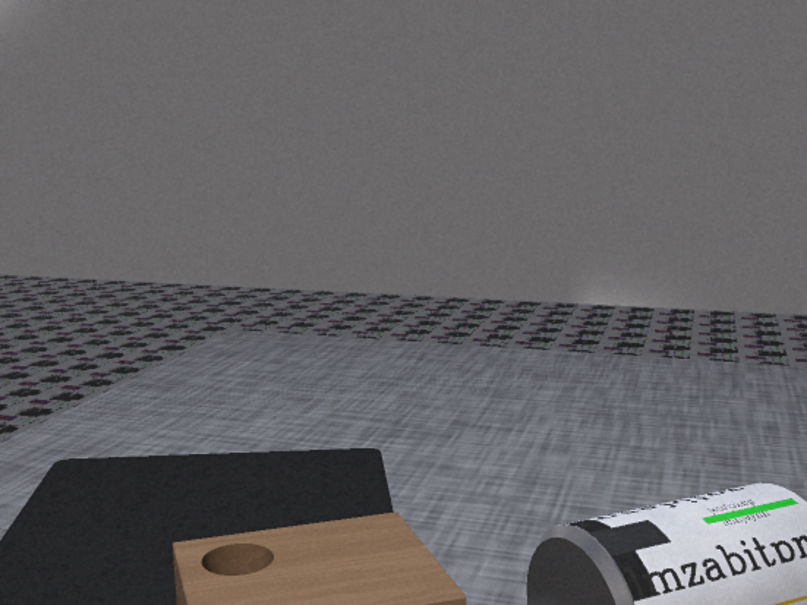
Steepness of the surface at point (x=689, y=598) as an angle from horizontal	59 degrees
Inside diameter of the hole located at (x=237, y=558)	26 mm
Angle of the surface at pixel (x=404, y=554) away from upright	90 degrees
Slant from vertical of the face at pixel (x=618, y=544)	73 degrees
